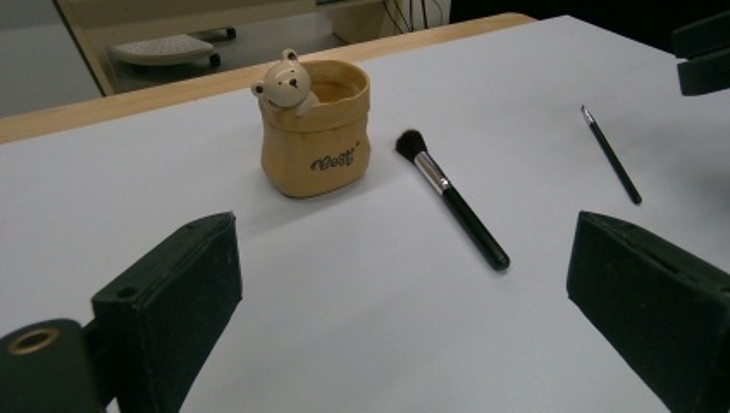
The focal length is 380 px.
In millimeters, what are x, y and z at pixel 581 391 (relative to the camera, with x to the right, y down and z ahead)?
(110, 95, 190)

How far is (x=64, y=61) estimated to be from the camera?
3.646 ft

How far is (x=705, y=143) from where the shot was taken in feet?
1.169

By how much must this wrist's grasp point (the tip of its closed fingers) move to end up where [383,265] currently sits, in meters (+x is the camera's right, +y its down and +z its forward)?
(0.002, 0.031, 0.130)

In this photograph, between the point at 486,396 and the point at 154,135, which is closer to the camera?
the point at 486,396

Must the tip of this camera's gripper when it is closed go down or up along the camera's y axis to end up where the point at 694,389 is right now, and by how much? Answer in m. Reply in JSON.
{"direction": "down", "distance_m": 0.023}

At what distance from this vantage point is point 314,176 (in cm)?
26.9

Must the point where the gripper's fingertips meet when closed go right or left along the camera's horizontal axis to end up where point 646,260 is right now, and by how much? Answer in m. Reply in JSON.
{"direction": "right", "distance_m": 0.043}

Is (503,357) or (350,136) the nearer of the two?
(503,357)

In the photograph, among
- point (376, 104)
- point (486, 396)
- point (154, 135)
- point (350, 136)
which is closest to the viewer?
point (486, 396)

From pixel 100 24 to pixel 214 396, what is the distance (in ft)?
4.497

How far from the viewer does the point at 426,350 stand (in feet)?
0.669

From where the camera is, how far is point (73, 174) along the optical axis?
0.982 ft

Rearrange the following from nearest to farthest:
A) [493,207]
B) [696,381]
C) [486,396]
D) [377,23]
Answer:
[696,381], [486,396], [493,207], [377,23]

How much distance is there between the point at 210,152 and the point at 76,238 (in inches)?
4.62

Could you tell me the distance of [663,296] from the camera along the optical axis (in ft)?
0.220

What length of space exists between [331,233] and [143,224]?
0.438 feet

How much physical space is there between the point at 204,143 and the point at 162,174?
4.8 centimetres

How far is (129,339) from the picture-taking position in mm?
60

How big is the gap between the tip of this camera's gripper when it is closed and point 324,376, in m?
0.117

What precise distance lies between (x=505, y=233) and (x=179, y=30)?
1.383 m

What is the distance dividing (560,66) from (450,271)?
0.373 metres

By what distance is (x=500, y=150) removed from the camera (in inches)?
13.35

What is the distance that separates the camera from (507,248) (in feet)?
0.843

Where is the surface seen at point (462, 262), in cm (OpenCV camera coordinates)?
(6.4, 3.7, 24.7)

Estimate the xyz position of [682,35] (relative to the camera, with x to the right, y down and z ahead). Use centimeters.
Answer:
(26.5, -14.4, 31.1)

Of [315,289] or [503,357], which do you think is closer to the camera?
[503,357]
